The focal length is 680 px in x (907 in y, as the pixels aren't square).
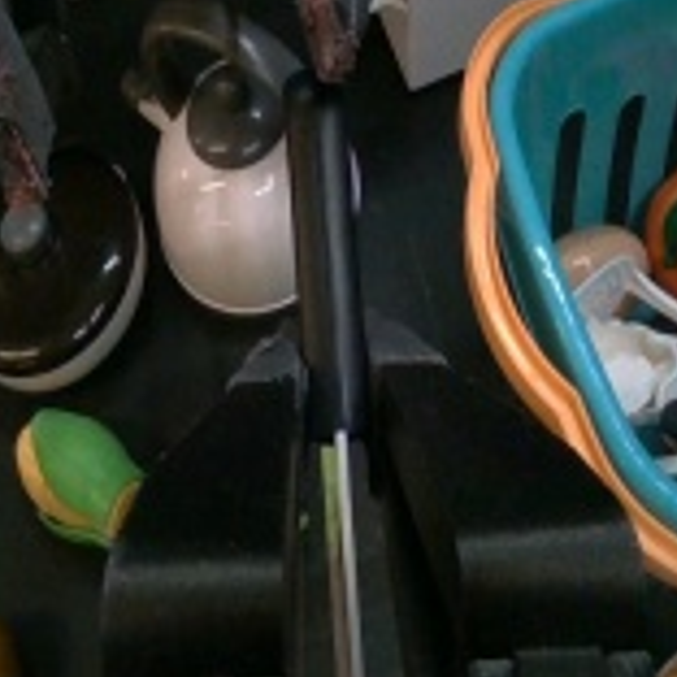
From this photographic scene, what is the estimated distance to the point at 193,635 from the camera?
72mm

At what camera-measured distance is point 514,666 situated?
0.243 ft

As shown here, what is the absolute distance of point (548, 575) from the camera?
0.075 meters

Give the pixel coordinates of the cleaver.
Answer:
(318,327)

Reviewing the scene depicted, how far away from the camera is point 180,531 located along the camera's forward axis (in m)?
0.078

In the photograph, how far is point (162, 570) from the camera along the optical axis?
7.3 cm

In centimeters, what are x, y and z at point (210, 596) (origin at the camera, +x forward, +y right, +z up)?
(7.2, -1.4, -2.0)

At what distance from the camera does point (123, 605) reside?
0.236ft

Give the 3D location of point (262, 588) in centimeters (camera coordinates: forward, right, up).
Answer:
(7.3, -0.8, -2.0)

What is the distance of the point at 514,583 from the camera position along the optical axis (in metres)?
0.074

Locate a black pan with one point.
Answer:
(41,292)

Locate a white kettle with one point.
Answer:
[223,206]

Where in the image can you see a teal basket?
[609,128]

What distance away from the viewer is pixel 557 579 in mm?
75
